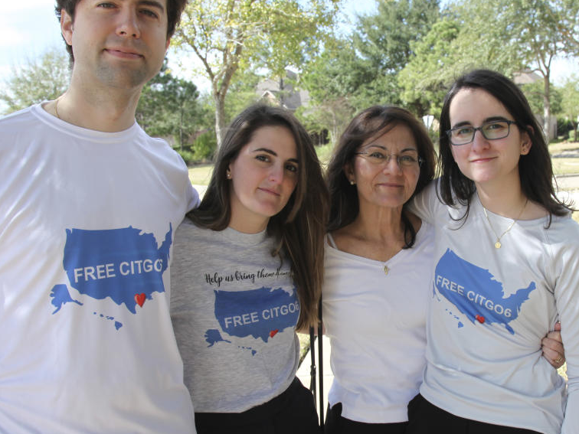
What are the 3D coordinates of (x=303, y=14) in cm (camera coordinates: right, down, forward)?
(32, -448, 1144)

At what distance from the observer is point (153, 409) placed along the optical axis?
182cm

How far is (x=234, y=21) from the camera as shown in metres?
11.0

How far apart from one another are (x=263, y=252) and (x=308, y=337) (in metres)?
2.95

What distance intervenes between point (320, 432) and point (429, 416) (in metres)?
0.52

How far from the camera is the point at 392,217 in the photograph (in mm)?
2696

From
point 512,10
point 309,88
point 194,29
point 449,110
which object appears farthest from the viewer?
point 309,88

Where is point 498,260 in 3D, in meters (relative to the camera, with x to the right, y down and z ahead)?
(0.82, 0.17, 2.02)

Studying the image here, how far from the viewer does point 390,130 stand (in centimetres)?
259

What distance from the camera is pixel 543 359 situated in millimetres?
1981

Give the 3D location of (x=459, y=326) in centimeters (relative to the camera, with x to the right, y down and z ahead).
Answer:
(69, 45, 211)

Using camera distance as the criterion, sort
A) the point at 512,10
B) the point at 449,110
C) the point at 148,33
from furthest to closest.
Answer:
the point at 512,10, the point at 449,110, the point at 148,33

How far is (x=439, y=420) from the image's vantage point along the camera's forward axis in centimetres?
211

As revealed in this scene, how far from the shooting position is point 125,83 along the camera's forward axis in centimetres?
188

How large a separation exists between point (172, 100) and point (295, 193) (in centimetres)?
3643

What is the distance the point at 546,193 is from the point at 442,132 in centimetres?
56

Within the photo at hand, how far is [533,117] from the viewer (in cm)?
215

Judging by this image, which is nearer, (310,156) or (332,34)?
(310,156)

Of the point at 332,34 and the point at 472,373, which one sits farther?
the point at 332,34

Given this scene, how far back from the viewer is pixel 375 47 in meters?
39.6

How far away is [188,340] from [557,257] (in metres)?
1.45

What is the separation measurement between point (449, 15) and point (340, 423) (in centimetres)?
3996

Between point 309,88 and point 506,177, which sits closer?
point 506,177
